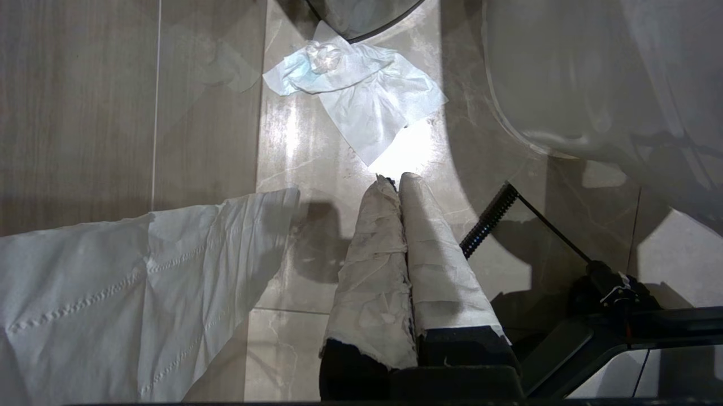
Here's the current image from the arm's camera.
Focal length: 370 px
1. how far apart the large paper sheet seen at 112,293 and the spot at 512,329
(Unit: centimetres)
~62cm
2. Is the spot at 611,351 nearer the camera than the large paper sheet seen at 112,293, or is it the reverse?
The large paper sheet seen at 112,293, I think.
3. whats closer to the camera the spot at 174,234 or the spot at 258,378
The spot at 174,234, I think.
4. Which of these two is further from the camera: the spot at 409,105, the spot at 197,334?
My answer is the spot at 409,105.
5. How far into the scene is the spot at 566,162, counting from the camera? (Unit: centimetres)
The spot at 566,162 sits about 59cm away.
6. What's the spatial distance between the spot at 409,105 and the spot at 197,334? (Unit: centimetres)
47cm or so.
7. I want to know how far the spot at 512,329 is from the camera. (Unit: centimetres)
It's roughly 61cm from the lens.
